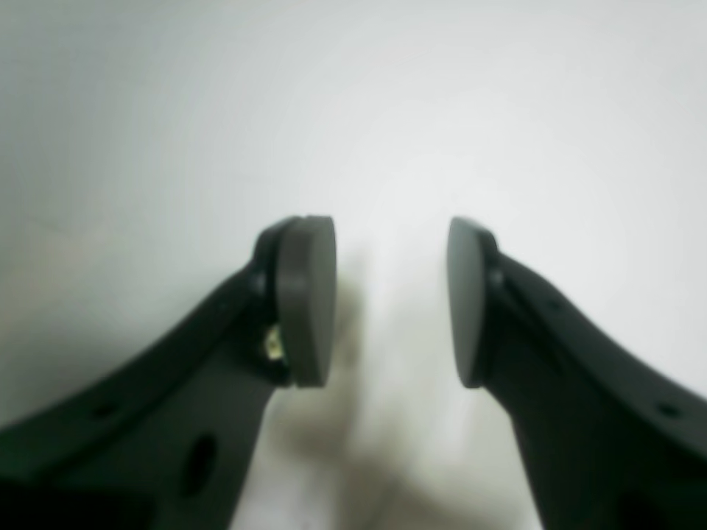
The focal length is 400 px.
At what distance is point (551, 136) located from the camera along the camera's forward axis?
0.205 meters

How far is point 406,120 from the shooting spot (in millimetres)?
222

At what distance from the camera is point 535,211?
0.622 ft

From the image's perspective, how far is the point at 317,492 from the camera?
0.155 m

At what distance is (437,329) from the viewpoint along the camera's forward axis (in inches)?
6.85

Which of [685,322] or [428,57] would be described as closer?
[685,322]

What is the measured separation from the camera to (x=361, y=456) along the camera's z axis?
15.8 cm

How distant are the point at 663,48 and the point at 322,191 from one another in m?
0.215

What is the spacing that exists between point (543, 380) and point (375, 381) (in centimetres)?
10.5

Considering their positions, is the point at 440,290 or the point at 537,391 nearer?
the point at 537,391

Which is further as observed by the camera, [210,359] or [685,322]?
[685,322]

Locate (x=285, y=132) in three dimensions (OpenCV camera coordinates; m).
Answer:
(-0.037, -0.073, 0.228)

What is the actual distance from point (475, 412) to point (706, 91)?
0.217 meters

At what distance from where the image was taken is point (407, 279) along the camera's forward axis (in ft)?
0.604

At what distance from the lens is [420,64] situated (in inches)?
9.33

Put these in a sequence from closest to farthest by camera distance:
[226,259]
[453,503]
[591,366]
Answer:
[591,366], [453,503], [226,259]

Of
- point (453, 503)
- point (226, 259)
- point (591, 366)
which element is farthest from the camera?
point (226, 259)

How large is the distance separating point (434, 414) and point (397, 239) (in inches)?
3.17

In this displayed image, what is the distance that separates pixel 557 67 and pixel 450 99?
0.066 metres

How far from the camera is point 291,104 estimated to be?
236mm

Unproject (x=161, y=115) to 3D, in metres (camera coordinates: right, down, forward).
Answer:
(-0.109, -0.086, 0.242)

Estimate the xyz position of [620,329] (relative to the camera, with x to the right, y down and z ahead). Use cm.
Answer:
(11.4, 2.7, 16.2)

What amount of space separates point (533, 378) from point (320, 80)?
0.218m
